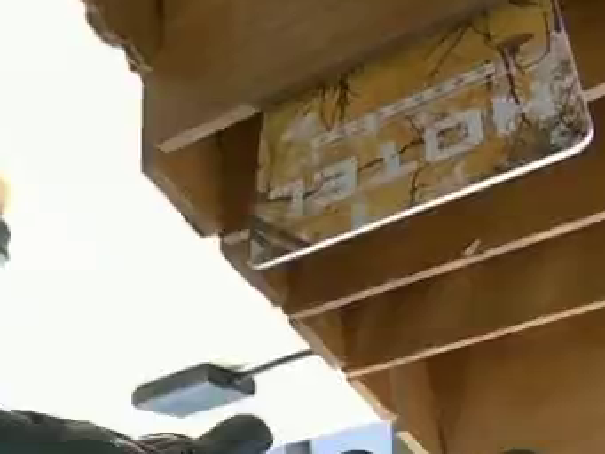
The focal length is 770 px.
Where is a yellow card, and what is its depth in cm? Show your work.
Location: (419, 126)
Edges: (254, 183), (575, 64)
Apparent size = √((575 − 254)² + (183 − 64)²) = 342 px
Real size ≈ 5.4 cm
Distance from the camera = focal length × real size ÷ apparent size = 770 × 5.4 ÷ 342 = 12.2 cm
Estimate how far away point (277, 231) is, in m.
0.119
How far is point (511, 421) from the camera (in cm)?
22.5
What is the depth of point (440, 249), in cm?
16.7
